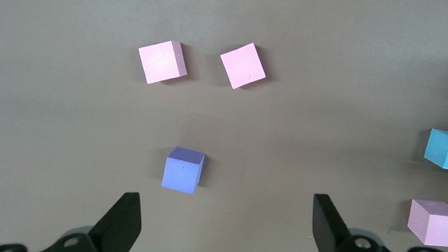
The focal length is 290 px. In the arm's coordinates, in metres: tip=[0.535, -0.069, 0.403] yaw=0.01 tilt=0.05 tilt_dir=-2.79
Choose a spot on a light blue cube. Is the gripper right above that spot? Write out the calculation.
Light blue cube: at (184, 162)
Spot straight below the gripper: (249, 110)
Offset right in the image ≈ -0.117 m
Offset up in the image ≈ -0.087 m
Image right, in the arm's axes = (cos(yaw), sin(yaw)) = (cos(0.01), sin(0.01)) = (1.000, 0.010)
Image up, in the arm's axes = (-sin(yaw), cos(yaw)) = (-0.010, 1.000)
Move = offset right · image right + offset up · image up = -0.117 · (1.000, 0.010) + (-0.087) · (-0.010, 1.000) = (-0.116, -0.088) m
New position = tip + move = (0.535, -0.069) + (-0.116, -0.088) = (0.419, -0.157) m
Length of the move = √((-0.116)² + (-0.088)²) = 0.146 m
Lined up (within 0.02 m)? 0.146 ≥ 0.02, so no
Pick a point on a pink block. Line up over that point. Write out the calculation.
Pink block: at (243, 66)
Spot straight below the gripper: (249, 110)
Offset right in the image ≈ -0.006 m
Offset up in the image ≈ 0.083 m
Image right, in the arm's axes = (cos(yaw), sin(yaw)) = (cos(0.01), sin(0.01)) = (1.000, 0.010)
Image up, in the arm's axes = (-sin(yaw), cos(yaw)) = (-0.010, 1.000)
Move = offset right · image right + offset up · image up = -0.006 · (1.000, 0.010) + 0.083 · (-0.010, 1.000) = (-0.007, 0.083) m
New position = tip + move = (0.535, -0.069) + (-0.007, 0.083) = (0.528, 0.014) m
Length of the move = √((-0.007)² + 0.083²) = 0.083 m
Already lined up (within 0.02 m)? 0.083 ≥ 0.02, so no
